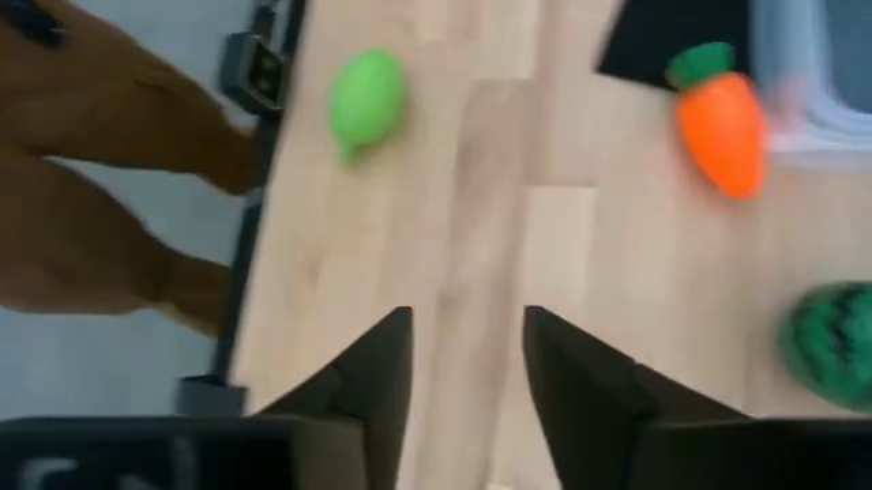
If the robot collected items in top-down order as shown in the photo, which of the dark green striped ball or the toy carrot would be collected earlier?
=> the toy carrot
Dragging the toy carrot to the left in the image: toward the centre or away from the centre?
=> toward the centre
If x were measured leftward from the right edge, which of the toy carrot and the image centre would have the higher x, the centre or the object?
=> the centre
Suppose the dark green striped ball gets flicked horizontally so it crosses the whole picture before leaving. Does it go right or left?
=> left
